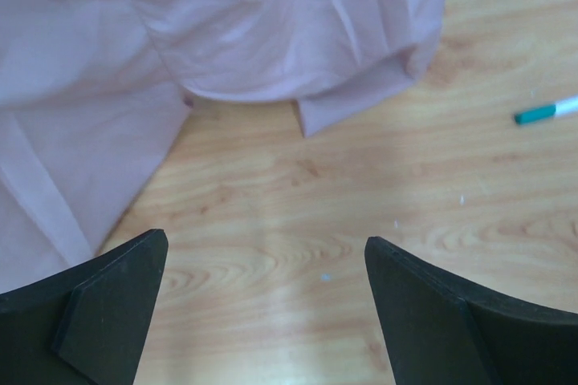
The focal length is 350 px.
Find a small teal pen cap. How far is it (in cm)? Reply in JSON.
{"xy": [541, 112], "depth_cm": 32.2}
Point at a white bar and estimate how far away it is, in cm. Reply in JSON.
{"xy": [567, 106], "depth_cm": 32.2}
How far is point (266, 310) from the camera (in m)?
0.327
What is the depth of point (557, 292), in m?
0.295
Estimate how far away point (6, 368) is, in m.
0.061
